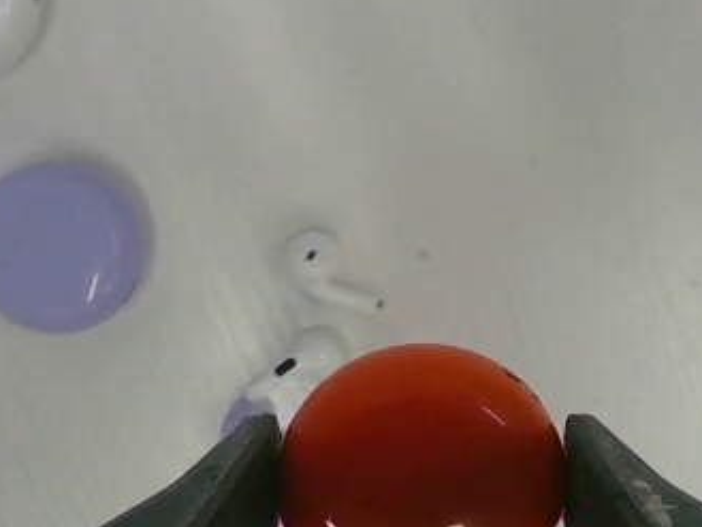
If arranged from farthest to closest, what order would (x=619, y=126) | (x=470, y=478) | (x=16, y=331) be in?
(x=16, y=331) > (x=619, y=126) > (x=470, y=478)

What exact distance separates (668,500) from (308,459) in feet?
0.192

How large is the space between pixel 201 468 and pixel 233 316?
0.473 ft

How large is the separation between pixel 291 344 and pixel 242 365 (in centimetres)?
1.7

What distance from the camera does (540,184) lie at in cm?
24.8

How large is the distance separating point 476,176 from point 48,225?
123mm

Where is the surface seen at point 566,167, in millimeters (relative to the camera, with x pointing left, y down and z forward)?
(-65, -29, 247)

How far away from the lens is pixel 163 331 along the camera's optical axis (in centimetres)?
26.1

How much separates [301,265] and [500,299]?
6.0 cm

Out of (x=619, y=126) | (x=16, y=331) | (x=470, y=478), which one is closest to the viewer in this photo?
(x=470, y=478)

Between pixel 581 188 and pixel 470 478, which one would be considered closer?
pixel 470 478

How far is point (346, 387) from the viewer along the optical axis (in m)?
0.136

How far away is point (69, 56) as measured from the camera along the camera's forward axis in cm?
26.1

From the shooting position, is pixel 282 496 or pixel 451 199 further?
pixel 451 199

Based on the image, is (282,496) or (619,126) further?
(619,126)

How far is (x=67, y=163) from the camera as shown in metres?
0.249

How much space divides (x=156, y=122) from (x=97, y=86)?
21 millimetres

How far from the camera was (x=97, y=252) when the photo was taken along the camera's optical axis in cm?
24.3

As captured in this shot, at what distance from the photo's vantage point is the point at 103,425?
0.866ft

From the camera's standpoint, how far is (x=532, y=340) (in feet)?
0.820

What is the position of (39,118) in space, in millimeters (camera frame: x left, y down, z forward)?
(93, -43, 262)

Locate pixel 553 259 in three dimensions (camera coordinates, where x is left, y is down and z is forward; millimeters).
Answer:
(-61, -1, 248)

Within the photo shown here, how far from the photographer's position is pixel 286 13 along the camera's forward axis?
25.4cm
